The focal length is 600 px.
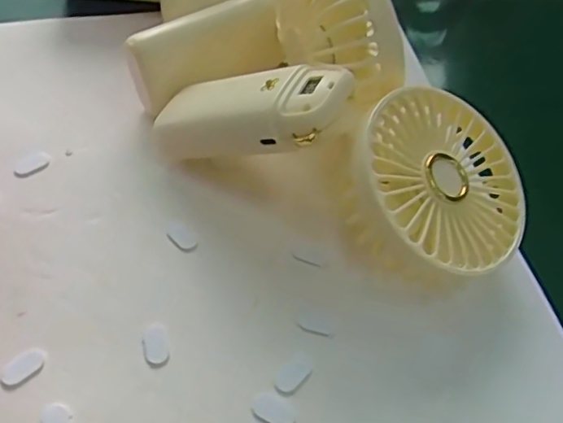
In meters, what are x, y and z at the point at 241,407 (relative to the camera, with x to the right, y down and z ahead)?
(-0.016, 0.079, 0.241)

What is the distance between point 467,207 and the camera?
0.888 ft

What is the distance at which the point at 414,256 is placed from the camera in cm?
24.4

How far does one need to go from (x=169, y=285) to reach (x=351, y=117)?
4.41 inches

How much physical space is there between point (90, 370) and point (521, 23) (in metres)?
0.559

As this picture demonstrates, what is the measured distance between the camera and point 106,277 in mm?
275

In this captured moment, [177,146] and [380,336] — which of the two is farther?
[177,146]

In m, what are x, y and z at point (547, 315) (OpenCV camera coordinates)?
(0.120, 0.047, 0.271)

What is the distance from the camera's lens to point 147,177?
313mm

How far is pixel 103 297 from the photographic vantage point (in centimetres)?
26.8

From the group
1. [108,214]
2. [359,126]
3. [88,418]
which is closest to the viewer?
[88,418]

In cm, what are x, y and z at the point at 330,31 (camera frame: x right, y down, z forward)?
(2.3, -8.6, 28.5)

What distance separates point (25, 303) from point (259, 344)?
0.105 meters

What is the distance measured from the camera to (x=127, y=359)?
25.3 centimetres

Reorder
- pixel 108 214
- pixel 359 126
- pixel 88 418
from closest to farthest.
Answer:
pixel 88 418, pixel 359 126, pixel 108 214

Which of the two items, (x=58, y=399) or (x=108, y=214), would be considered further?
(x=108, y=214)

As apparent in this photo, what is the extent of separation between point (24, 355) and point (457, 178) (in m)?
0.199

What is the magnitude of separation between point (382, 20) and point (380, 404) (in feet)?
0.551

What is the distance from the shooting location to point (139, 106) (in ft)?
1.122

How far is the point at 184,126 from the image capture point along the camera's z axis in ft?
0.990

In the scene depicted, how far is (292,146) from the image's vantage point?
0.266 m

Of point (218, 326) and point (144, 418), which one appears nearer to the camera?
point (144, 418)

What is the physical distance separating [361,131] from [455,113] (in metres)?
0.064
